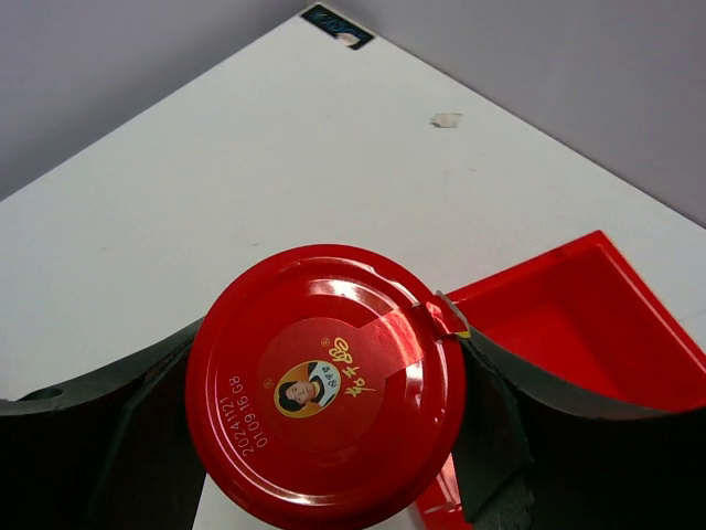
[request] How far off is pixel (x=287, y=163) from whoever took this picture in centimetres? Roughly is fine.
[reply] 43
[request] Compute the depth of pixel (x=517, y=444) in camera coordinates. (Unit: centimetres) Roughly is fine.
[reply] 8
[request] Of the two, pixel (x=609, y=294) and pixel (x=596, y=484), which is closest to the camera?
[reply] pixel (x=596, y=484)
[request] How far is pixel (x=209, y=479) from where the picture was taken in centimetres? Roughly is fine.
[reply] 30
[request] quick q: pixel (x=293, y=428) farther from cam than pixel (x=450, y=165)?
[reply] nope
[request] distance pixel (x=287, y=163) and pixel (x=517, y=444)
(Unit: centimetres) Roughly is fine.
[reply] 40
[request] How far would I have to move to get from pixel (x=450, y=165) to pixel (x=209, y=479) in a straight line in centimetres? Roughly is fine.
[reply] 33
[request] How far would I have to move to get from pixel (x=596, y=484) to pixel (x=609, y=294) in a straight line in centimetres? Roughly is fine.
[reply] 25
